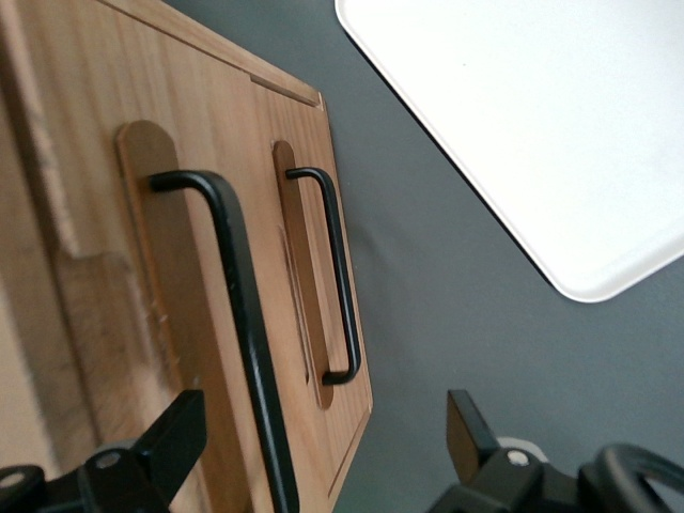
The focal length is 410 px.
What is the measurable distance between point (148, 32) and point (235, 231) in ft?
0.345

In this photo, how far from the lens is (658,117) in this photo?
0.342 metres

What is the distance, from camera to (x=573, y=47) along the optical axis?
0.350 metres

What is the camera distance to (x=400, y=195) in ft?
1.367

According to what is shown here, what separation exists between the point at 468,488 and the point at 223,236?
0.416ft

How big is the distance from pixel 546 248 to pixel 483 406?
7.05 inches

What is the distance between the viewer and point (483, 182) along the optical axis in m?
0.390

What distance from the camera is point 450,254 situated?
414 mm

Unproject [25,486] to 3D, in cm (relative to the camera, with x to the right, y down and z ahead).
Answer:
(-7.1, 5.1, 9.0)

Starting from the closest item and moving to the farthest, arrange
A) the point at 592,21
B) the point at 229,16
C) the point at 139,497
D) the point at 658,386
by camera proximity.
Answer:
the point at 139,497
the point at 592,21
the point at 658,386
the point at 229,16

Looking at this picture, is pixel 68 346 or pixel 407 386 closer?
pixel 68 346

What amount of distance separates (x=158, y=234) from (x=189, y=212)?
2.5cm

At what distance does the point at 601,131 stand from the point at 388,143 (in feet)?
0.618

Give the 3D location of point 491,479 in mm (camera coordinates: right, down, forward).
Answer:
(31, 48, 89)

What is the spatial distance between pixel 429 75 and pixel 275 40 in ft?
0.536

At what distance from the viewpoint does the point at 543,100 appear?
1.193 ft

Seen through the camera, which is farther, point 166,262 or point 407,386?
point 407,386

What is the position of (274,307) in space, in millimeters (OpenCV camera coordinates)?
(-46, 32, 262)

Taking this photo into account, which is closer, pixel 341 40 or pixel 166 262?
pixel 166 262

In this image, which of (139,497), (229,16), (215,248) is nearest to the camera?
(139,497)

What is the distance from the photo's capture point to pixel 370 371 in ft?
1.531

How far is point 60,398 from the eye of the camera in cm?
12.9

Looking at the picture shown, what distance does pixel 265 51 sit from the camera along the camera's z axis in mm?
425
